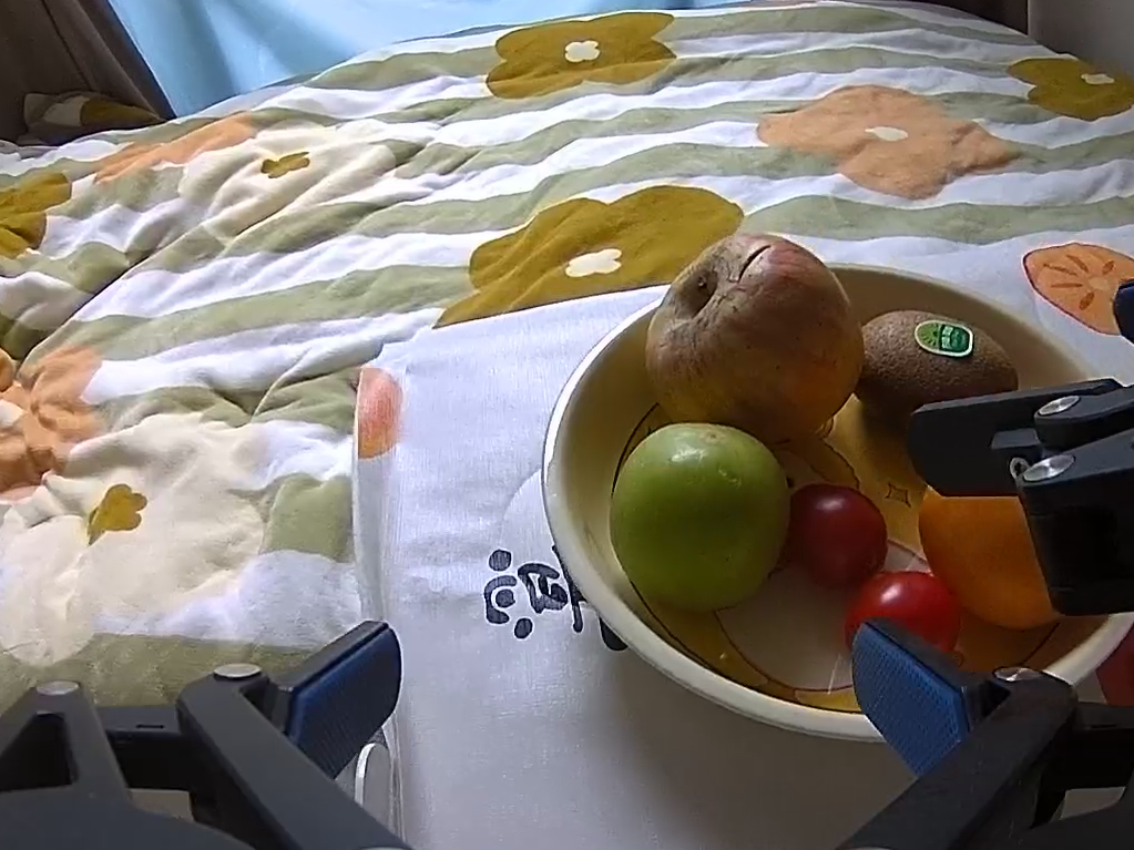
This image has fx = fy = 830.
I'm curious how wide the red tomato at (834, 524) is. Round it.
Answer:
Approximately 0.03 m
Any idea how wide the green apple is? Round it.
Answer:
Approximately 0.05 m
Depth estimate for the sticker at (950, 339), please. Round it.
Answer:
Approximately 0.26 m
